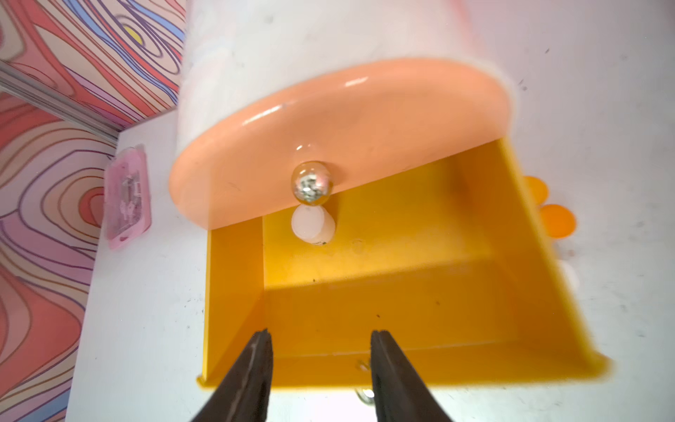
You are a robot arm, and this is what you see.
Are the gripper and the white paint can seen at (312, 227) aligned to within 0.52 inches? No.
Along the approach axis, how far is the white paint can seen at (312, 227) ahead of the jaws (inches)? 4.8 inches.
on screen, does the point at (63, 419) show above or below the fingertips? Below.
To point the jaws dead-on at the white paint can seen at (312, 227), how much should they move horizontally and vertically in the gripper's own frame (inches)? 0.6 inches left, then 0.8 inches down.
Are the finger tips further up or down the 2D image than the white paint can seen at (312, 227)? Down.
